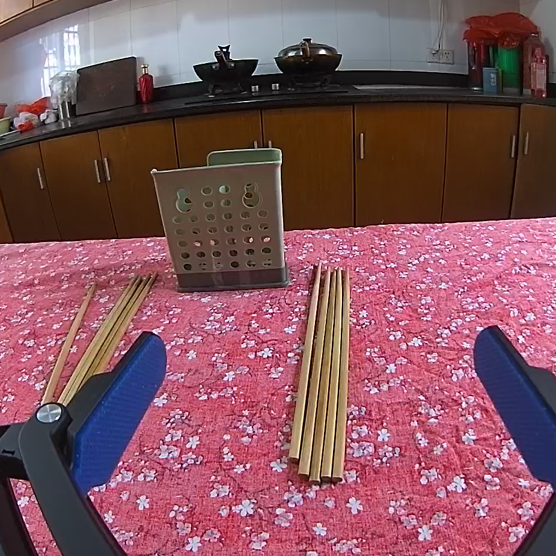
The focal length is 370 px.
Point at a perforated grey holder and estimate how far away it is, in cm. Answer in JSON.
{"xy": [223, 208], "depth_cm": 37.1}
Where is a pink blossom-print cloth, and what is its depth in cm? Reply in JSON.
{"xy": [219, 523], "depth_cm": 16.2}
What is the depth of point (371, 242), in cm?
51.2
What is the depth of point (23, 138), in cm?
141.5
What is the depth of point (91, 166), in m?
1.49
